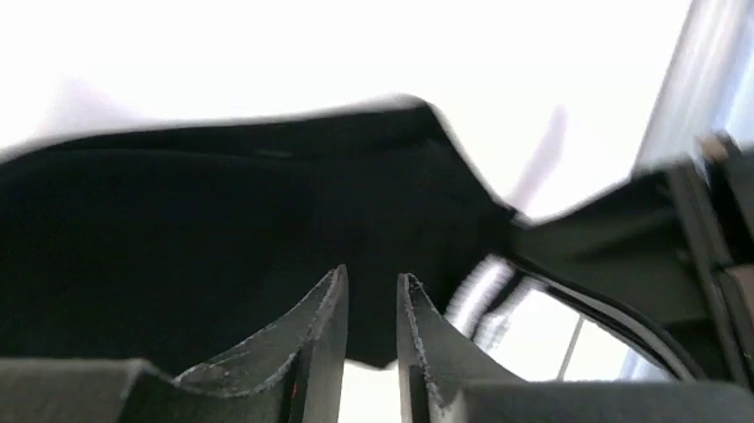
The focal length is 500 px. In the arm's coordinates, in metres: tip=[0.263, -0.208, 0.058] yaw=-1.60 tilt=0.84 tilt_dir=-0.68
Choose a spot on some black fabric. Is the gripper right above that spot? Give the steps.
Black fabric: pixel (157, 245)
Spot straight below the gripper: (302, 241)
Gap right in the picture ≈ -0.051 m
Gap up in the picture ≈ 0.007 m
Picture right, in the arm's axes = (cos(yaw), sin(yaw)) = (cos(-1.60), sin(-1.60)) = (-0.029, -1.000)
Picture up, in the arm's axes = (-sin(yaw), cos(yaw)) = (1.000, -0.029)
Move = gap right * picture right + gap up * picture up = -0.051 * (-0.029, -1.000) + 0.007 * (1.000, -0.029) = (0.008, 0.051) m
Goal = tip + move = (0.263, -0.208) + (0.008, 0.051) = (0.271, -0.157) m
Length of the move = sqrt(0.008^2 + 0.051^2) = 0.052 m
Lined up (within 0.02 m)? 0.052 >= 0.02, so no
